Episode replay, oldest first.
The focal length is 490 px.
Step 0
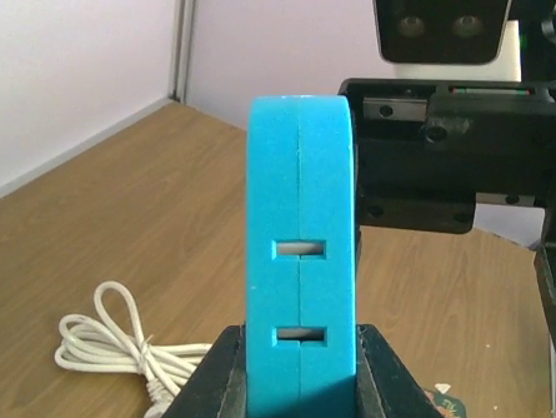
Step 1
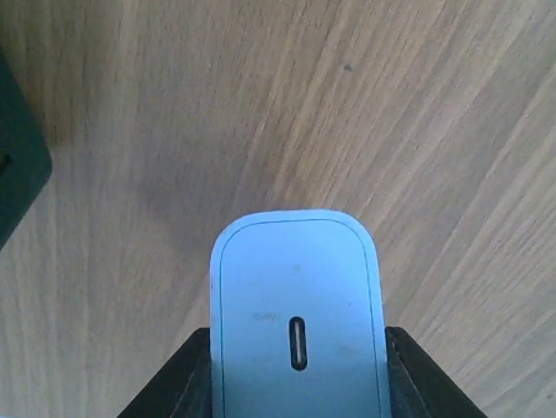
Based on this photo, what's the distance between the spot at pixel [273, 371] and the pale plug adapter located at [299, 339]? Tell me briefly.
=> Close to 6 mm.
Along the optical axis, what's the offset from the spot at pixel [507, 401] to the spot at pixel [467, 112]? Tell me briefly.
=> Close to -86 mm.
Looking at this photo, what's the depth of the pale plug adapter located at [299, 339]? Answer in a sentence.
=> I'd say 79 mm.
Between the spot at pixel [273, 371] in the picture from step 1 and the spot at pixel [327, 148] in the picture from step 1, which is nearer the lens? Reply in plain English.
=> The spot at pixel [273, 371] in the picture from step 1, by the look of it.
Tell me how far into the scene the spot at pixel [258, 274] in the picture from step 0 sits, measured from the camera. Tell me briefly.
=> Depth: 74 mm.
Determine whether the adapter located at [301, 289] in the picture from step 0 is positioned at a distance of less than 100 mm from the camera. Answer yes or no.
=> yes
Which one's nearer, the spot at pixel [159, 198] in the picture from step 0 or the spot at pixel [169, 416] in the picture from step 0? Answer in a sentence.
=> Pretty sure it's the spot at pixel [169, 416] in the picture from step 0.
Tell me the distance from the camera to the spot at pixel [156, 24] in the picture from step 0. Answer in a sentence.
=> I'd estimate 828 mm.
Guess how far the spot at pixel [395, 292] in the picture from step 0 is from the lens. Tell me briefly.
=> Around 643 mm.
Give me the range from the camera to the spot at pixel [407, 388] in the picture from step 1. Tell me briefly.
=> 72 mm, roughly.
